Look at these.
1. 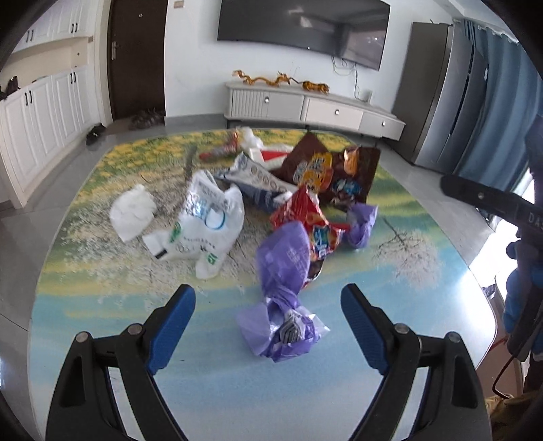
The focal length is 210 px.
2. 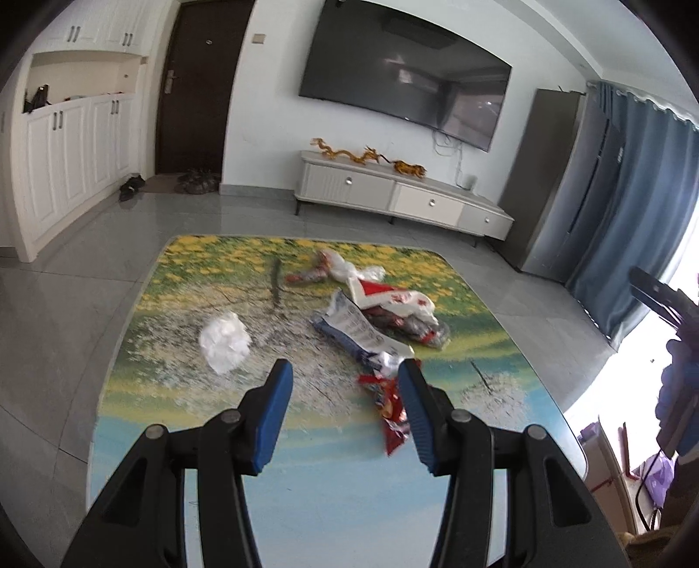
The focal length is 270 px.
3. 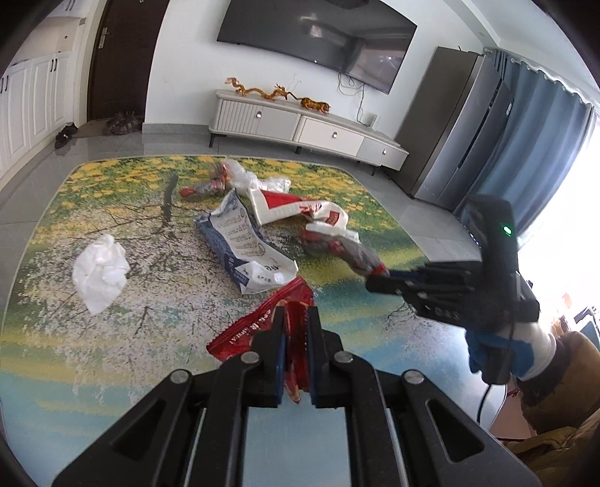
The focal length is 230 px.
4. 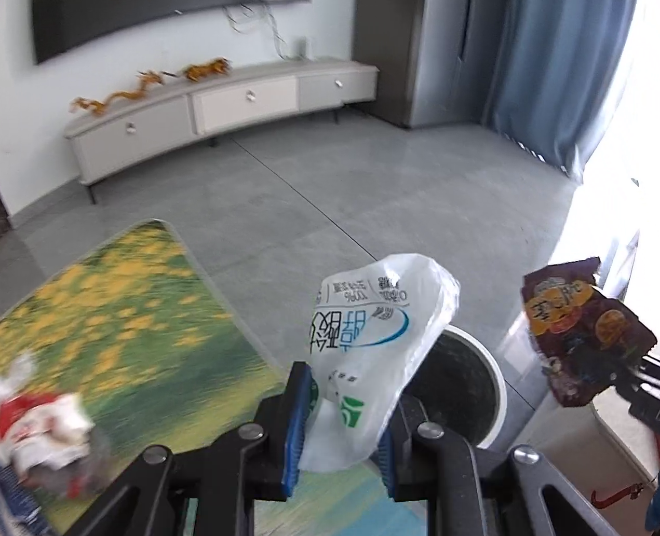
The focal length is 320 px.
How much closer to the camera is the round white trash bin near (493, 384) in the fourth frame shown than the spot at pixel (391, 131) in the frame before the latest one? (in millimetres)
1638 mm.
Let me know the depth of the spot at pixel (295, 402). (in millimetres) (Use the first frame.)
112 mm.
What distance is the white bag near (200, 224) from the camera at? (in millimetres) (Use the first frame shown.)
186 mm.
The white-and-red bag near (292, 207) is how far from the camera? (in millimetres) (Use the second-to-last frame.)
268 mm.
